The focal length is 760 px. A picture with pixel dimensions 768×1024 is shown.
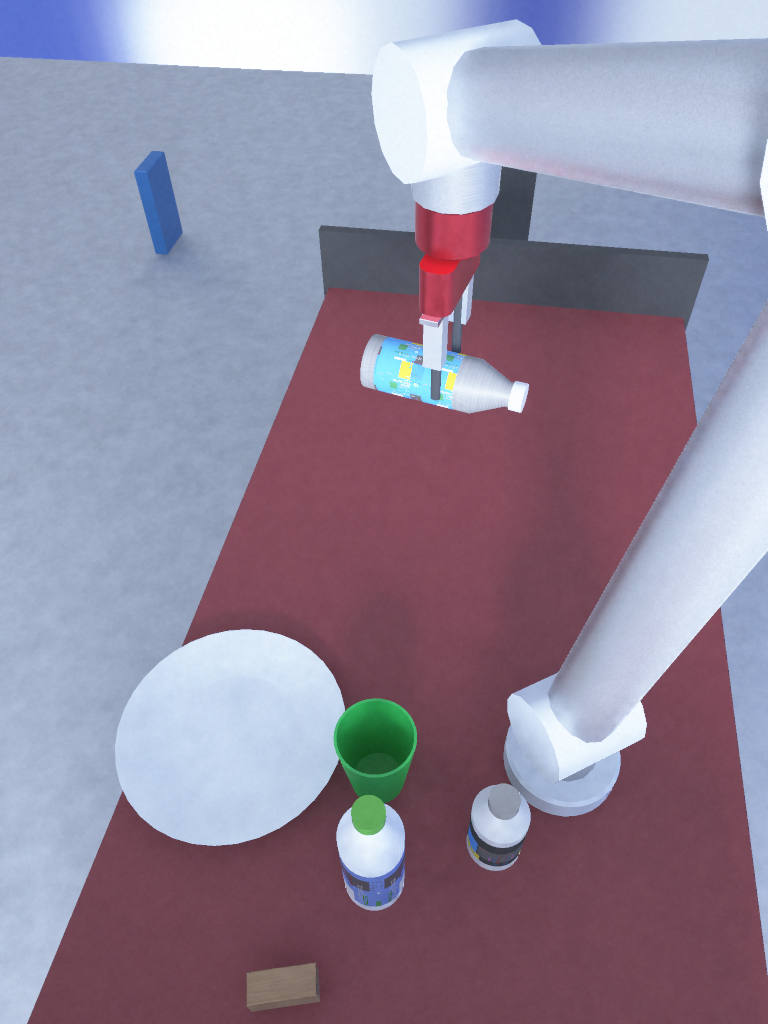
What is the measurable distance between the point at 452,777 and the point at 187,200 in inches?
128.01

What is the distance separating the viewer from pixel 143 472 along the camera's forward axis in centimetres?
231.9

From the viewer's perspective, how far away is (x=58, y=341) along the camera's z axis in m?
2.77

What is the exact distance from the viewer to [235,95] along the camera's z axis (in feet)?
13.94

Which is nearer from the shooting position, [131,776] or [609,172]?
[609,172]

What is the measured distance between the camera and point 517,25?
561 millimetres

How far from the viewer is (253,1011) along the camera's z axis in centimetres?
71.6

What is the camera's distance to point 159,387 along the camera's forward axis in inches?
101.74

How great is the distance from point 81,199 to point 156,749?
3298 mm

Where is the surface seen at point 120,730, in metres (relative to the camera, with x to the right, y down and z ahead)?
(-0.304, 0.252, 0.881)

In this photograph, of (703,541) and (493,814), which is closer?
(703,541)

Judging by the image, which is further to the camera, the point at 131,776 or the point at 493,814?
the point at 131,776

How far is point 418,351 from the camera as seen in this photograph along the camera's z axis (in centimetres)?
78.4

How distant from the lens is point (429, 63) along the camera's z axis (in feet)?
1.74

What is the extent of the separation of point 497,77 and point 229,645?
2.305 feet

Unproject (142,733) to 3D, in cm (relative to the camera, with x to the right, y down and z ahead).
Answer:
(-28.1, 25.8, 88.8)

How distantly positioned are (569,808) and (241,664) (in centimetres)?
41.9
